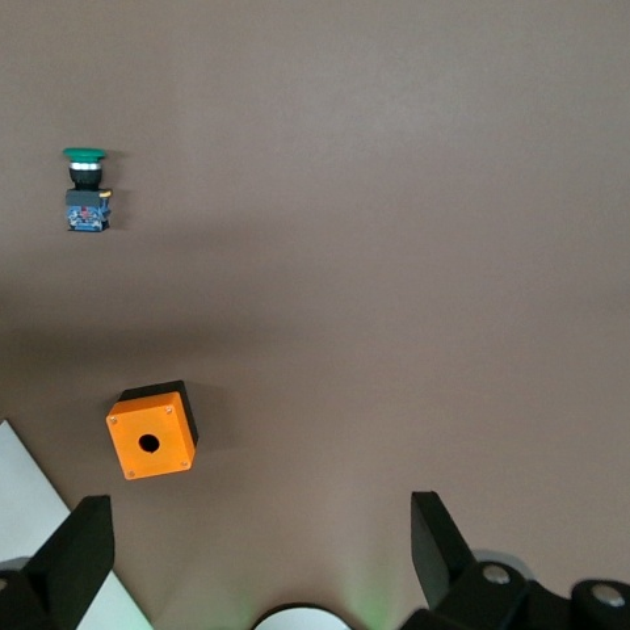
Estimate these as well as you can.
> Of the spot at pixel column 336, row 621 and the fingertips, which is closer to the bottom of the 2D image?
the spot at pixel column 336, row 621
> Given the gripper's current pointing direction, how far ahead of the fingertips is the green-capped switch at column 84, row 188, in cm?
approx. 34.9 cm
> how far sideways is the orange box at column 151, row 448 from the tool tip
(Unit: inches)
left by 5.5 in
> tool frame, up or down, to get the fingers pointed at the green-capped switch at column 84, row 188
up
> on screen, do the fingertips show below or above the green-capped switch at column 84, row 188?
below
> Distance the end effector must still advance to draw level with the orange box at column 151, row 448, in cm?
approx. 36.4 cm
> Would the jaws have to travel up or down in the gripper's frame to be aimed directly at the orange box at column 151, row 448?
down
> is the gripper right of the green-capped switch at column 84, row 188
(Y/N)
Y
